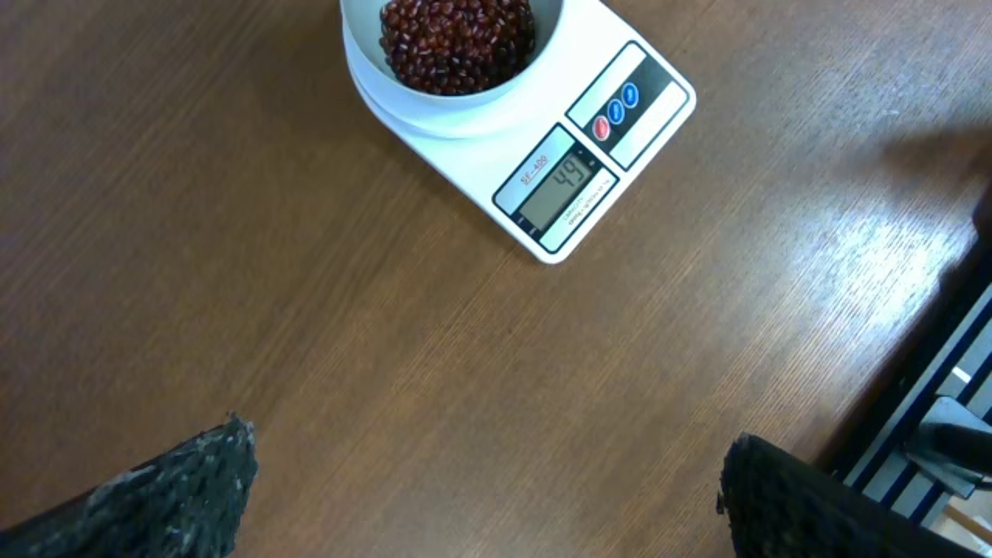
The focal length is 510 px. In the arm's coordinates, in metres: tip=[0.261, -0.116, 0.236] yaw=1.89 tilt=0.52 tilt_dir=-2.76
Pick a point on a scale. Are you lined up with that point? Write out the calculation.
Scale: pixel (543, 152)
Where the gripper would land: (508, 352)
Gap right in the picture ~ 0.021 m
Gap up in the picture ~ 0.131 m
Picture right, in the arm's axes = (cos(yaw), sin(yaw)) = (cos(1.89), sin(1.89)) = (-0.314, 0.949)
Picture up, in the arm's axes = (-sin(yaw), cos(yaw)) = (-0.949, -0.314)
Move = gap right * picture right + gap up * picture up = 0.021 * (-0.314, 0.949) + 0.131 * (-0.949, -0.314) = (-0.131, -0.021) m
Target = tip + move = (0.261, -0.116) + (-0.131, -0.021) = (0.130, -0.137) m
Distance to move = sqrt((-0.131)**2 + (-0.021)**2) = 0.133 m
Lined up (within 0.02 m)? 0.133 >= 0.02, so no
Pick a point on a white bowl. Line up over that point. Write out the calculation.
White bowl: pixel (366, 37)
Where the gripper would land: (508, 352)
Gap right in the picture ~ -0.082 m
Gap up in the picture ~ 0.182 m
Picture right, in the arm's axes = (cos(yaw), sin(yaw)) = (cos(1.89), sin(1.89)) = (-0.314, 0.949)
Picture up, in the arm's axes = (-sin(yaw), cos(yaw)) = (-0.949, -0.314)
Move = gap right * picture right + gap up * picture up = -0.082 * (-0.314, 0.949) + 0.182 * (-0.949, -0.314) = (-0.147, -0.135) m
Target = tip + move = (0.261, -0.116) + (-0.147, -0.135) = (0.114, -0.251) m
Distance to move = sqrt((-0.147)**2 + (-0.135)**2) = 0.200 m
Lined up before moving (within 0.02 m)? 0.200 >= 0.02, so no
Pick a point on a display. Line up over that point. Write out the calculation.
Display: pixel (569, 175)
Where the gripper would land: (508, 352)
Gap right in the picture ~ 0.039 m
Gap up in the picture ~ 0.117 m
Picture right, in the arm's axes = (cos(yaw), sin(yaw)) = (cos(1.89), sin(1.89)) = (-0.314, 0.949)
Picture up, in the arm's axes = (-sin(yaw), cos(yaw)) = (-0.949, -0.314)
Move = gap right * picture right + gap up * picture up = 0.039 * (-0.314, 0.949) + 0.117 * (-0.949, -0.314) = (-0.123, 0.000) m
Target = tip + move = (0.261, -0.116) + (-0.123, 0.000) = (0.138, -0.116) m
Distance to move = sqrt((-0.123)**2 + 0.000**2) = 0.123 m
Lined up before moving (within 0.02 m)? 0.123 >= 0.02, so no
